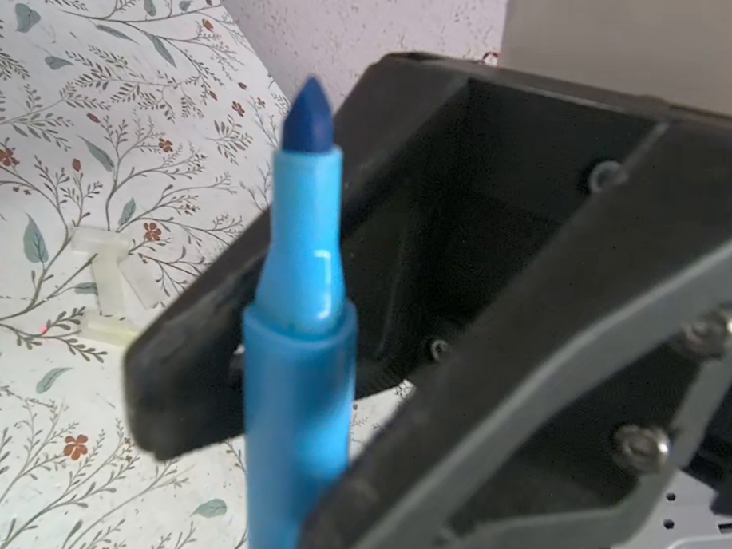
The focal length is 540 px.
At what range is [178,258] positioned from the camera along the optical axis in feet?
1.258

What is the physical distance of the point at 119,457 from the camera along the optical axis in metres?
0.287

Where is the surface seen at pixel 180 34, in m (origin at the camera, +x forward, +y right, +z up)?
(0.505, -0.181, 0.215)

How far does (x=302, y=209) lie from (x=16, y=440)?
0.268m

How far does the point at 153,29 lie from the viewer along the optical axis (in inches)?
18.79

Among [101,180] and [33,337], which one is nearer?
[33,337]

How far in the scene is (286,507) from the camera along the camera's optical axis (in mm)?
72

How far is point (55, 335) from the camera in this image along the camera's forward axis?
0.290m

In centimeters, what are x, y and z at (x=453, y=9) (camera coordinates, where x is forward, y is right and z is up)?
(60.7, 9.0, 27.0)

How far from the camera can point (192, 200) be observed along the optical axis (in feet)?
1.379

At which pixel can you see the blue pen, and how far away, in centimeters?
(298, 396), 6.7 centimeters

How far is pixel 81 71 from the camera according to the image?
1.282 feet

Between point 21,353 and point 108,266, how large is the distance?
8.1cm

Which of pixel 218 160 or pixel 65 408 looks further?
pixel 218 160

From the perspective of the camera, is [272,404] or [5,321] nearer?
[272,404]

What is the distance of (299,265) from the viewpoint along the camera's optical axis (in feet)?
0.212

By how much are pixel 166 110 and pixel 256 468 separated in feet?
1.418

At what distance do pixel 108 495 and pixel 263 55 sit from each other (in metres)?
0.557
